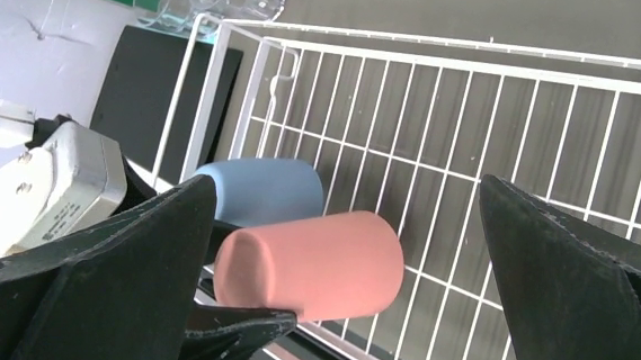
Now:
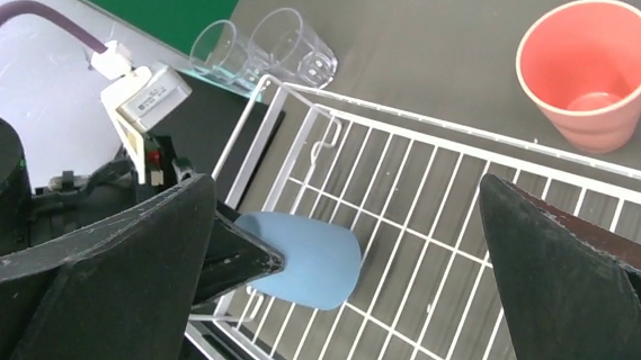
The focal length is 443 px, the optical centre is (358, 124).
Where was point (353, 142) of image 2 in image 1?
[310, 70]
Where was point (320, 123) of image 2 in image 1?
[274, 56]
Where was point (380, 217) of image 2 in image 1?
[342, 142]
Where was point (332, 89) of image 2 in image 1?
[284, 18]
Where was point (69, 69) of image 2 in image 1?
[17, 41]
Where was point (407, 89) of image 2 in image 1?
[356, 6]
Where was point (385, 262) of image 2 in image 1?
[354, 185]
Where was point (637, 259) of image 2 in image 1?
on the gripper
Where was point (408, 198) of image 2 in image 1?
[369, 119]
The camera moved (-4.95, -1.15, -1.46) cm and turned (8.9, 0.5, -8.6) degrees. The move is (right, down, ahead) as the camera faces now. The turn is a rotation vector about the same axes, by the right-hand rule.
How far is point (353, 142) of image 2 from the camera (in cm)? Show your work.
Same point in image 1: (310, 70)
Lens distortion: small
Without the rotation = (310, 70) rotated by (-8.9, -0.5, 8.6) degrees = (310, 132)
Disparity in x = 310 - 353 = -43 px
Pixels from centre = 310 - 358 = -48 px
Depth = (focal length * move right - pixels from centre * move ahead) / disparity = (443 * (-4.95) - (-48) * (-1.46)) / (-43) = (-2192.85 - 70.08) / (-43) = -2262.93 / (-43) = 52.6 cm
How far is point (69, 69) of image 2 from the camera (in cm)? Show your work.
Same point in image 1: (17, 41)
Lens distortion: small
Without the rotation = (17, 41) rotated by (-8.9, -0.5, 8.6) degrees = (30, 61)
Disparity in x = 30 - 69 = -39 px
Pixels from centre = 30 - 358 = -328 px
Depth = (focal length * move right - pixels from centre * move ahead) / disparity = (443 * (-4.95) - (-328) * (-1.46)) / (-39) = (-2192.85 - 478.88) / (-39) = -2671.73 / (-39) = 68.5 cm
